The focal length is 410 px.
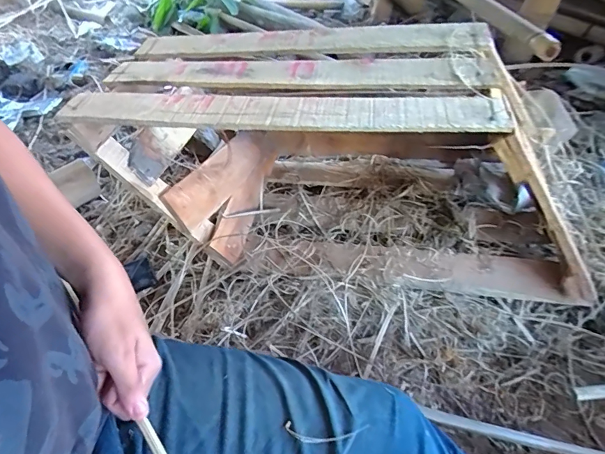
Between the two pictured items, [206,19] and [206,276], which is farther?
[206,19]

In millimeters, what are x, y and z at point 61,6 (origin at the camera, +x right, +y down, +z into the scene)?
(-1006, -921, 1612)

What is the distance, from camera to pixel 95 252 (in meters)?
0.34

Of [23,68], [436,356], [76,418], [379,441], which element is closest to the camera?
[76,418]

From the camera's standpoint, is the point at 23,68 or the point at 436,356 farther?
the point at 23,68

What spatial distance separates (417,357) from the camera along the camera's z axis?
0.70m

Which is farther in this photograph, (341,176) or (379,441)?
(341,176)

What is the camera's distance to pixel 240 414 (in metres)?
0.38

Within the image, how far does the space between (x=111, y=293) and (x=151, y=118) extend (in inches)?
12.02

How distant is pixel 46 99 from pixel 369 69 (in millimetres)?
1106

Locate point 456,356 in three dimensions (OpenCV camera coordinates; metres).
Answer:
(0.242, 0.207, 0.692)

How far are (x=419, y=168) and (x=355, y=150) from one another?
0.14 meters

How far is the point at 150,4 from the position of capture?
5.674 feet

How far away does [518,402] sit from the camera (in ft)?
2.18

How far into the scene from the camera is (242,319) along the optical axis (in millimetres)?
681

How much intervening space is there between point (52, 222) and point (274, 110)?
32.3 cm

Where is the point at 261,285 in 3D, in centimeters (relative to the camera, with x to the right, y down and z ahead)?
(-7.5, 10.4, 72.5)

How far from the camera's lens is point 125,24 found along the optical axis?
1638 millimetres

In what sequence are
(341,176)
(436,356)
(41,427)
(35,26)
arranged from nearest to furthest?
(41,427) < (436,356) < (341,176) < (35,26)

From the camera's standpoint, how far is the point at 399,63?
2.162ft

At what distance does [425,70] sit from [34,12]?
168.5 cm

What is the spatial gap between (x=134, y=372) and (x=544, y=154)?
0.79 meters

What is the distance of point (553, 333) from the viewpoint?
2.341 feet
